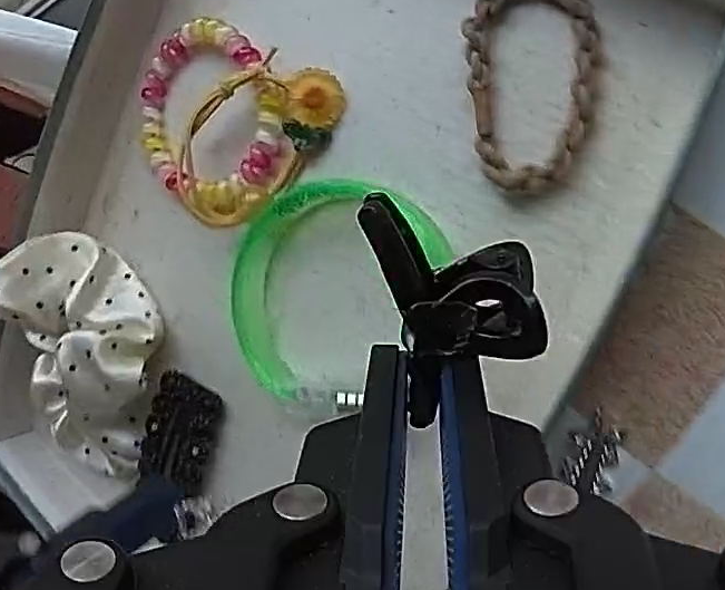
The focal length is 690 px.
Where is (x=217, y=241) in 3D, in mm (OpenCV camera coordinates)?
(-52, -18, 243)

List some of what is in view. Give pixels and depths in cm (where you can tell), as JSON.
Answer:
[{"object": "pink-and-yellow beaded ring", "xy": [213, 126]}, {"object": "black hair clip", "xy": [474, 299], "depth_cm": 11.8}, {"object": "yellow flower band", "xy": [313, 104]}]

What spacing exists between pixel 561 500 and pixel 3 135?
2.050 feet

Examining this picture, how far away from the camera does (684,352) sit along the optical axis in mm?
179

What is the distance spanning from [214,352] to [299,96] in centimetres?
9.8

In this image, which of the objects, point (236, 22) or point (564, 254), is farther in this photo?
point (236, 22)

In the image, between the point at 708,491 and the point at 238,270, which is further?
the point at 238,270

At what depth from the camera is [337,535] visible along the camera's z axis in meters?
0.079

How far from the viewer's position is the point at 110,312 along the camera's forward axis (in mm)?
239

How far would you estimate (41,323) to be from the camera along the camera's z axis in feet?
0.764

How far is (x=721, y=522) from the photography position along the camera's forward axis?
17.6 cm

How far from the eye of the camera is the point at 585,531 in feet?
0.239

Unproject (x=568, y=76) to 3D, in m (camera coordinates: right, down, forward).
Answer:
(0.059, -0.062, 0.182)

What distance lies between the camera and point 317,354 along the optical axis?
226 mm

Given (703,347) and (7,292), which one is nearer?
(703,347)

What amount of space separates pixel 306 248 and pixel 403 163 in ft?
0.143

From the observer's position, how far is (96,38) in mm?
235

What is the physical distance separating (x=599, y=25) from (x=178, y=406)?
0.637 ft
